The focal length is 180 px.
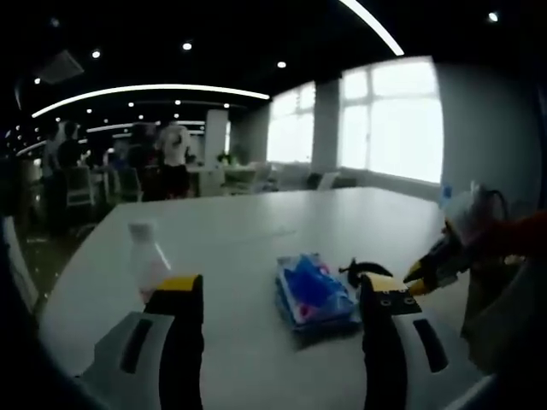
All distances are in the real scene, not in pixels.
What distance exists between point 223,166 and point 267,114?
2317 mm

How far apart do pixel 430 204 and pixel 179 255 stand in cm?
176.0

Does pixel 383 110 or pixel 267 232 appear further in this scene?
pixel 383 110

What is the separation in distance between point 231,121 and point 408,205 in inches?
233.46

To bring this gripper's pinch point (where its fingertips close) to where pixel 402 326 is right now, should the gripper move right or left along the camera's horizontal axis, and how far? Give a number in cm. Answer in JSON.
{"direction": "right", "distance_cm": 5.5}

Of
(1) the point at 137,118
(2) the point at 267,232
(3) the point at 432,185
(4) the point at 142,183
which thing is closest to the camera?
(2) the point at 267,232

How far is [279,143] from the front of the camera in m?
4.318

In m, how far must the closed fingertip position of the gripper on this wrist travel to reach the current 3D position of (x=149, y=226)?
0.134

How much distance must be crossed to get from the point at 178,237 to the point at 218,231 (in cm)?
13.5

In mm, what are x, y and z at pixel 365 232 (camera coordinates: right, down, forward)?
(309, 120, 607)

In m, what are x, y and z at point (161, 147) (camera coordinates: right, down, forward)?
(-1.720, -0.755, 2.118)

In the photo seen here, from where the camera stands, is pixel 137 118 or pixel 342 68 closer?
pixel 342 68

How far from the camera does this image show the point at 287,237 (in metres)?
0.551

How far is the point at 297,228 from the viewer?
2.061 ft

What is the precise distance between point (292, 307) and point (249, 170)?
3163 millimetres

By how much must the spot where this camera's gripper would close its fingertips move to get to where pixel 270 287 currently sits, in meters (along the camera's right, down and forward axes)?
(-0.017, 0.116, 0.193)

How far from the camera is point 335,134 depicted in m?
2.872

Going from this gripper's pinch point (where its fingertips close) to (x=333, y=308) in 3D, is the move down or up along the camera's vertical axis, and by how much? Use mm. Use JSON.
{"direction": "down", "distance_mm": 105}

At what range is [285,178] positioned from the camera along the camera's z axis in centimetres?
280.9

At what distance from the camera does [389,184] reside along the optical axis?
2192mm

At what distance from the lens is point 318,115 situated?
312.5 centimetres

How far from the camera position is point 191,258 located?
1.255ft

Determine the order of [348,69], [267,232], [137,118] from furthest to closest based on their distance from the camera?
[137,118]
[348,69]
[267,232]

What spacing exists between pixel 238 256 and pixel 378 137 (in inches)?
103.63

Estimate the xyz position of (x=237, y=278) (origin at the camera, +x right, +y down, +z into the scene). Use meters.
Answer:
(-0.088, 0.160, 0.336)

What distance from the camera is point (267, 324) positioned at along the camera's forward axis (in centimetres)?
22.8
